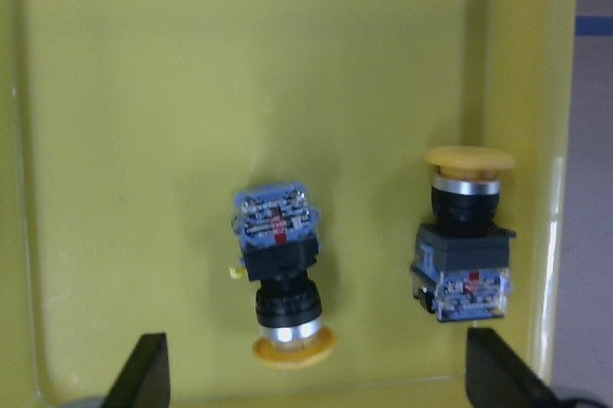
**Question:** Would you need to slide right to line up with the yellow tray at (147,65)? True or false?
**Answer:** False

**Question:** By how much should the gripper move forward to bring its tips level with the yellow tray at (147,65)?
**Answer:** 6.4 cm

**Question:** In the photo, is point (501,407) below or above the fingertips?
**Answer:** Below

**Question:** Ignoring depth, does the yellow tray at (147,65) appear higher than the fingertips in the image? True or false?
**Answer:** True

